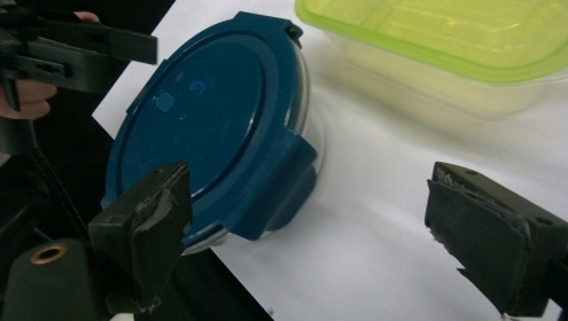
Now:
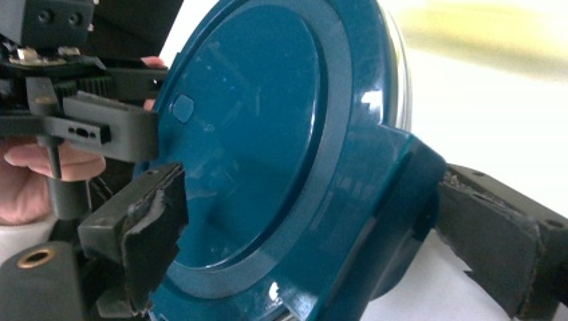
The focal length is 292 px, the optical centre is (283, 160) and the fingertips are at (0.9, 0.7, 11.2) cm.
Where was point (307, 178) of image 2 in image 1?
[242, 155]
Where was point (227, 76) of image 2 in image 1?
[201, 85]
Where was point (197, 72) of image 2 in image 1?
[179, 77]
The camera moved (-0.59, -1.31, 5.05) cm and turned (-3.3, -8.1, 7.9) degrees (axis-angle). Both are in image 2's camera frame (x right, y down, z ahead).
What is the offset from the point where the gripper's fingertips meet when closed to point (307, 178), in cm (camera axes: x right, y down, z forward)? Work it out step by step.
Match in image 1: (242, 155)
Lens distortion: small
Corrected for the turn = (242, 155) rotated by (3.3, 8.1, -7.9) degrees = (282, 141)
Shift in y = 141 - 178 = -37 px
Pixels from centre = 141 - 160 = -19 px
Depth = (focal length * move down - pixels from centre * move ahead) / shift = (292 * (-1.31) - (-19) * 5.05) / (-37) = (-382.52 - (-95.95)) / (-37) = -286.57 / (-37) = 7.7 cm
Right of the camera = (x - centre x) * depth / focal length = (307 - 283) * 7.7 / 292 = 0.6 cm
Down from the camera = (y - centre y) * depth / focal length = (178 - 160) * 7.7 / 292 = 0.5 cm
Offset = (right, down, depth) - fingertips = (0.6, 0.5, 7.7) - (0.9, 0.7, 11.2) = (-0.3, -0.2, -3.5) cm
Between the fingers? maybe
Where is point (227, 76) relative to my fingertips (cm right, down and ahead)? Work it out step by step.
Match in image 1: (201, 85)
Lens distortion: small
Corrected for the turn = (201, 85) rotated by (3.3, 8.1, -7.9) degrees = (233, 79)
Shift in x = 233 - 227 = 6 px, too small to triangulate
Depth by eye: about 12.2 cm
Right of the camera = (x - centre x) * depth / focal length = (227 - 283) * 12.2 / 292 = -2.3 cm
Down from the camera = (y - centre y) * depth / focal length = (76 - 160) * 12.2 / 292 = -3.5 cm
Offset = (right, down, depth) - fingertips = (-2.3, -3.5, 12.2) - (0.9, 0.7, 11.2) = (-3.2, -4.2, 1.0) cm
Between the fingers? no
